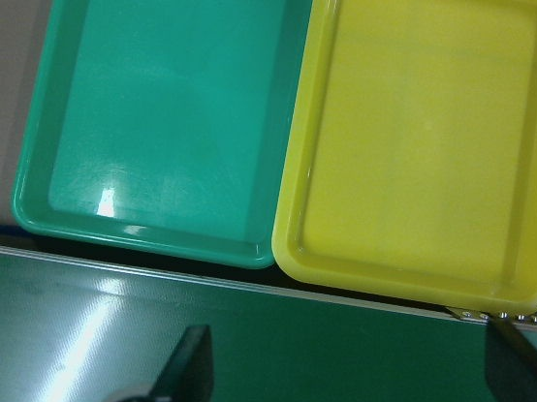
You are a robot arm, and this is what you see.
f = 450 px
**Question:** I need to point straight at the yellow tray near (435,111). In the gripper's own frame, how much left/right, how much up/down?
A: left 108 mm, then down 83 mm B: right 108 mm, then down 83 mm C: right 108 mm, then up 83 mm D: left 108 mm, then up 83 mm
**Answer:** C

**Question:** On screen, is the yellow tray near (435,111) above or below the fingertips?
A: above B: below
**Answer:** A

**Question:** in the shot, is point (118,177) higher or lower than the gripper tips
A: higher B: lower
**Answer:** A

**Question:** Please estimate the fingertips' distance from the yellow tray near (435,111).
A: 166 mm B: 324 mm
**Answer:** B

